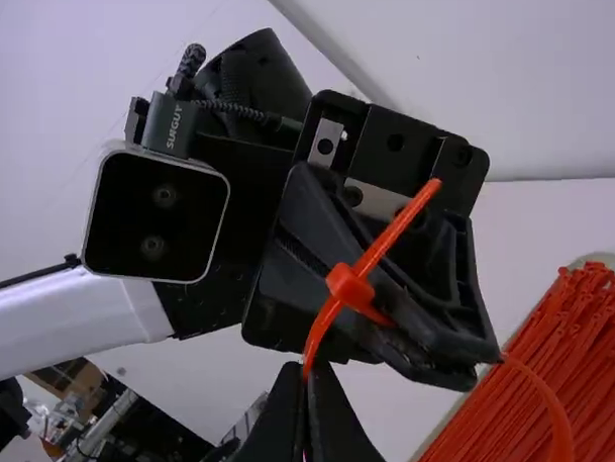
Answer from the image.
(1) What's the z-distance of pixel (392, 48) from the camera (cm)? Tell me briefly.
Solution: Estimated at 68.5 centimeters.
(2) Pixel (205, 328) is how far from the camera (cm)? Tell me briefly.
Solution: Depth: 23.2 centimeters.
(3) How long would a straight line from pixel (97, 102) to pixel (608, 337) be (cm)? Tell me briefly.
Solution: Around 83.4 centimeters, point to point.
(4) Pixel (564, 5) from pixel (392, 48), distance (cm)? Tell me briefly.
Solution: roughly 31.3 centimeters
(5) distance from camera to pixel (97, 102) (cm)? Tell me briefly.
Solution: Depth: 72.7 centimeters.
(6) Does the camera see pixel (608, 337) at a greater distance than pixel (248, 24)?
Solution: No
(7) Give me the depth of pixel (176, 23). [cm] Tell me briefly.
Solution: Roughly 74.1 centimeters from the viewpoint.
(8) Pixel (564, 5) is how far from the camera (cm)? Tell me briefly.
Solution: 40.8 centimeters or so.
